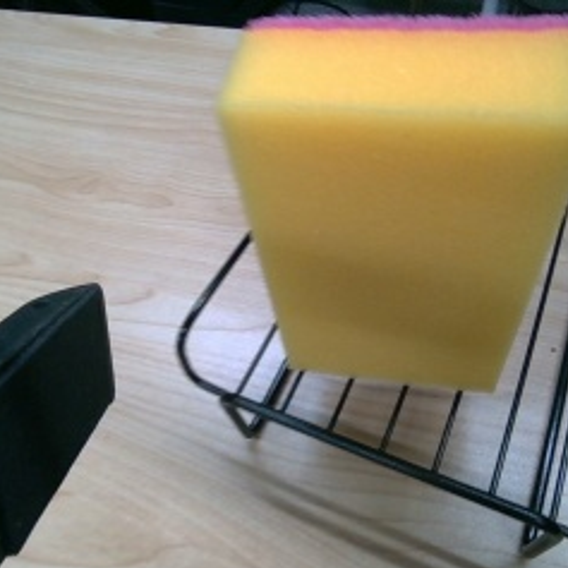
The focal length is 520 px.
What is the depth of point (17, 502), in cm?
6.7
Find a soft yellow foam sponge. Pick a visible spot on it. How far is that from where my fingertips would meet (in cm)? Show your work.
Where the fingertips would meet: at (349, 317), depth ≈ 11.2 cm
Soft yellow foam sponge: at (408, 123), depth ≈ 9.5 cm
Forward = object depth − fingertip depth = 9.5 − 11.2 = -1.7 cm
Right of the fingertips ≈ 0.9 cm
Down from the fingertips ≈ -3.6 cm
Straight-line distance = √(forward² + right² + down²) = √((-1.7)² + 0.9² + (-3.6)²) = 4.1 cm
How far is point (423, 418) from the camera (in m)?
0.204
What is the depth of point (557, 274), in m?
0.237
